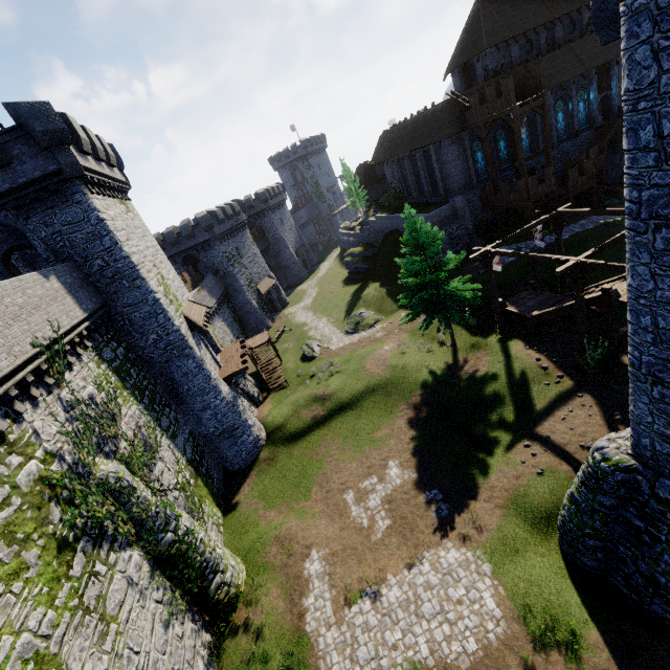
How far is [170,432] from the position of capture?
19.6 m

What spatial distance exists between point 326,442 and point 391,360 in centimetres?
839

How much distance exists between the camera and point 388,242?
44.7 m

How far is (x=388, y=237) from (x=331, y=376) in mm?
24238

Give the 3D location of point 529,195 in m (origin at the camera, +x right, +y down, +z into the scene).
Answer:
(17.80, -12.81, 30.70)

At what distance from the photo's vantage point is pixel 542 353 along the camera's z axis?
2111 cm

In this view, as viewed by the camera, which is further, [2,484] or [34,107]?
[34,107]

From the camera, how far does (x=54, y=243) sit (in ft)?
57.7

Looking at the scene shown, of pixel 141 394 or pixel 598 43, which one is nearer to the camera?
pixel 141 394

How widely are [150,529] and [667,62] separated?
1858 centimetres

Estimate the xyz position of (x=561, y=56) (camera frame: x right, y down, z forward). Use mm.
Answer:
(24314, -29929, 35938)

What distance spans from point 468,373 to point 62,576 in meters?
21.5

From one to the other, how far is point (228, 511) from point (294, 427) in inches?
271

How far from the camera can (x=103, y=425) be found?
13.5 m

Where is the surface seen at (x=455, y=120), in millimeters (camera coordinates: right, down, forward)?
(12193, -21588, 33781)

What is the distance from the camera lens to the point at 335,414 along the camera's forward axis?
82.4 feet

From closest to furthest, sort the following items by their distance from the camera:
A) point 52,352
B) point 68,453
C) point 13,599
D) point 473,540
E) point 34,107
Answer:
point 13,599 → point 68,453 → point 52,352 → point 473,540 → point 34,107

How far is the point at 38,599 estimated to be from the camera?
8.41 meters

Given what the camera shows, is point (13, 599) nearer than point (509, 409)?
Yes

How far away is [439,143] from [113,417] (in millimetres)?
36468

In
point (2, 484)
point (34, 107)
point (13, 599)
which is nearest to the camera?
point (13, 599)

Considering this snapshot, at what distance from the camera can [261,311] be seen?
47750mm

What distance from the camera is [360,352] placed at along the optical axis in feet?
105
